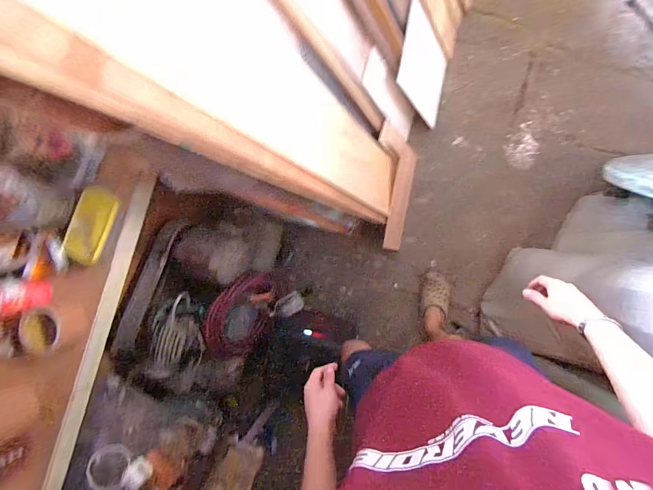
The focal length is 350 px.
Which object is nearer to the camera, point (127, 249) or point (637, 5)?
point (127, 249)

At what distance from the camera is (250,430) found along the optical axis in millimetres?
1221

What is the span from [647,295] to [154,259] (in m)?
1.296

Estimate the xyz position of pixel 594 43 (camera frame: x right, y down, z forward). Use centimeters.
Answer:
(104.7, -78.9, 130.1)

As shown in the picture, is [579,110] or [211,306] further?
[579,110]

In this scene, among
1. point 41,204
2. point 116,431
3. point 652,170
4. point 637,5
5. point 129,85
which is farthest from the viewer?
point 637,5

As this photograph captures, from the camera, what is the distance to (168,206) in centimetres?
104.2

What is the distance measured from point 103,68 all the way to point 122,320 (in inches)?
33.88

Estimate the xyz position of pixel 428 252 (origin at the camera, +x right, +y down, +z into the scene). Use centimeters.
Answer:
(41.5, 3.1, 139.7)

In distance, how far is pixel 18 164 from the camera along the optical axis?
0.624 meters

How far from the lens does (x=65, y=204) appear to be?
0.718 meters

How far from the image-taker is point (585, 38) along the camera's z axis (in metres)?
1.313

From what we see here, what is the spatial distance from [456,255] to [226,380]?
98.4 cm

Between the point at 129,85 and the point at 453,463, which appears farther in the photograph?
the point at 129,85

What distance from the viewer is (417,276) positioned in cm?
138.5

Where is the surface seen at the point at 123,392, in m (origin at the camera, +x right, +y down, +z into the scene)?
(-0.521, 0.378, 0.919)

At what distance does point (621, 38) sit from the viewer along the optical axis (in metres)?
1.272

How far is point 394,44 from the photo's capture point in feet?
3.512

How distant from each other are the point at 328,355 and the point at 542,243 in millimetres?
918

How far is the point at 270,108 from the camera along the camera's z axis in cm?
77.1

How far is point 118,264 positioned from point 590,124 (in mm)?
1614

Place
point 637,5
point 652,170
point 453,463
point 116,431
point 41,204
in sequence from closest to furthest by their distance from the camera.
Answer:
1. point 453,463
2. point 41,204
3. point 116,431
4. point 652,170
5. point 637,5

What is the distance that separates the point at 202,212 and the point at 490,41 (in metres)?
1.339
